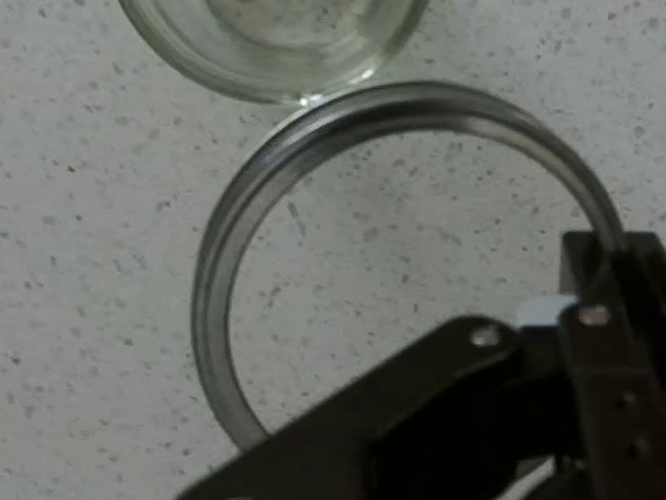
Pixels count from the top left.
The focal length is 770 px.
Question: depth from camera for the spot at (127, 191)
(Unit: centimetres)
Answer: 27.8

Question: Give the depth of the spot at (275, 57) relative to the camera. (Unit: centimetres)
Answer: 25.5

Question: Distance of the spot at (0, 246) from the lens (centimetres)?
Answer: 28.5

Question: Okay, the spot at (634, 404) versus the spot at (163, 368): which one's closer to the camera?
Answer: spot at (634, 404)

